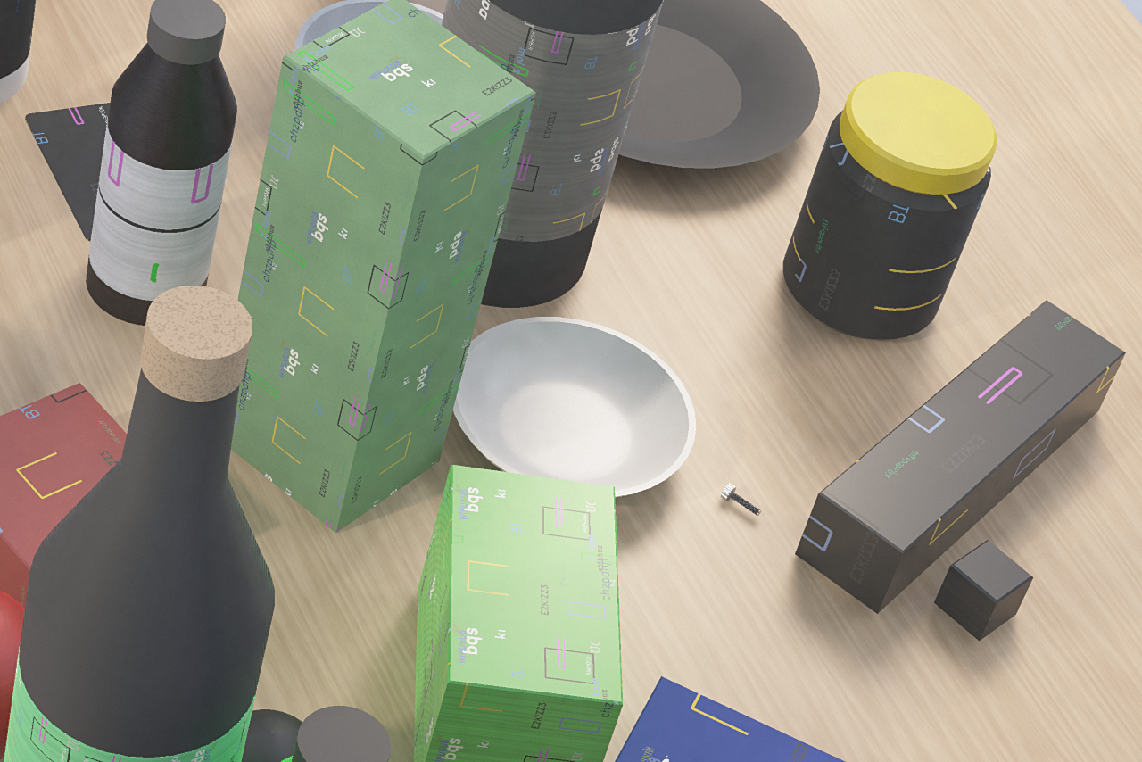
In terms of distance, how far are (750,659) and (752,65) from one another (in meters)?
0.380

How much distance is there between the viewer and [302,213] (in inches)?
45.25

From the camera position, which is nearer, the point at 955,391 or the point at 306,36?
the point at 955,391

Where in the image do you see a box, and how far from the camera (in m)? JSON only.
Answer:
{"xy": [371, 254], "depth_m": 1.134}

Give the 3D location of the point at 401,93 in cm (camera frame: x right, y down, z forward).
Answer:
(-6.2, -10.5, 111.4)

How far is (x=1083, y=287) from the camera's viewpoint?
56.76 inches

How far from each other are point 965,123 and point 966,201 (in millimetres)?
36

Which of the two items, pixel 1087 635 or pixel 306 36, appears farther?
pixel 306 36

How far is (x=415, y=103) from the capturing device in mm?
1112

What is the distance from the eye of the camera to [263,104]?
4.625 feet

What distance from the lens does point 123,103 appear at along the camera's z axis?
1.223m

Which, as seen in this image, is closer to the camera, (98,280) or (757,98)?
(98,280)

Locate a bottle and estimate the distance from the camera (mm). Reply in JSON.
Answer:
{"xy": [162, 162], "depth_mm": 1227}

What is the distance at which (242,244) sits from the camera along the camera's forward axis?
133.9cm

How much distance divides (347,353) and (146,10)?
1.106 ft

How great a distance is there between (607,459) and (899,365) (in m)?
0.165

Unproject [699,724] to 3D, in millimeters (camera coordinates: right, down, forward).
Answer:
(49, 131, 1161)

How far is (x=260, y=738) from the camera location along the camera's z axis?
1.092 metres

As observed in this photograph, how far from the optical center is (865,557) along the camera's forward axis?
49.14 inches
